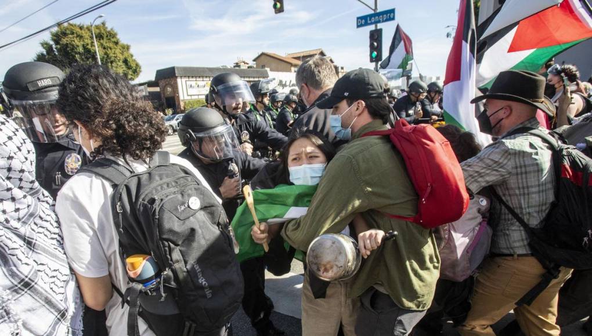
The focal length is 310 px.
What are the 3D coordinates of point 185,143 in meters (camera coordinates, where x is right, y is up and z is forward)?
(-0.91, 0.20, 2.55)

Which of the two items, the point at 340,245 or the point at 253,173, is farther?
the point at 253,173

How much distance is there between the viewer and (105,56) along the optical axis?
108 feet

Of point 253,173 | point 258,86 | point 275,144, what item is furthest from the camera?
point 258,86

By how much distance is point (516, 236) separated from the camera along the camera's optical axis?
6.30 ft

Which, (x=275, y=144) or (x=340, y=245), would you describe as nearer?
(x=340, y=245)

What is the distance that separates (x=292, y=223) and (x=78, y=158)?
153 centimetres

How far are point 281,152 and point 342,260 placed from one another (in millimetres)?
946

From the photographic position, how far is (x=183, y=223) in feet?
4.17

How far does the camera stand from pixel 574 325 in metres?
2.71

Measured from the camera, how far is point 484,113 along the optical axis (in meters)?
2.27

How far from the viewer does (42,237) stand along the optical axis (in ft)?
3.84

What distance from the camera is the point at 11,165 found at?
3.66 feet

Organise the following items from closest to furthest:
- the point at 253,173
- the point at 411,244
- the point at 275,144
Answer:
the point at 411,244
the point at 253,173
the point at 275,144

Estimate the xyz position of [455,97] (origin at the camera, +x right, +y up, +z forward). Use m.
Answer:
(1.52, 0.68, 2.93)

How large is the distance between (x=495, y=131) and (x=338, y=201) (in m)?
1.54

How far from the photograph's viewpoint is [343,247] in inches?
49.8

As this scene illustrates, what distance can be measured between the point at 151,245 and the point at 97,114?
633mm

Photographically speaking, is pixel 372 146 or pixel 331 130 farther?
pixel 331 130

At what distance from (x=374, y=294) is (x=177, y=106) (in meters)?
37.7

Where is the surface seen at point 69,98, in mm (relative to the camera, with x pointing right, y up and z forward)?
(-1011, 310, 1377)

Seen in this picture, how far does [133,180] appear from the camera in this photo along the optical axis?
4.24 ft

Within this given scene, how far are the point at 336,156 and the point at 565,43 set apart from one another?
12.0 ft
